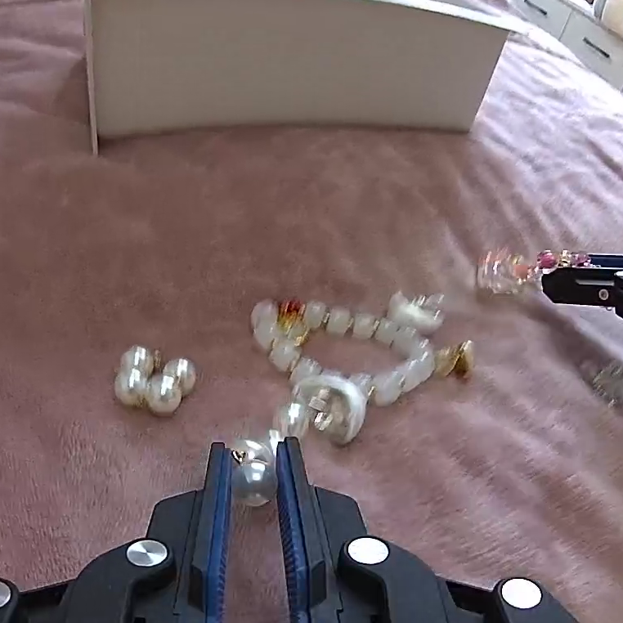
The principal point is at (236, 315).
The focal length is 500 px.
Operator: Assuming the axes x right, y down, z forward, what is the location of the pearl cluster earring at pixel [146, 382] in metres relative to the camera?
Robot: (-0.032, 0.016, 0.162)
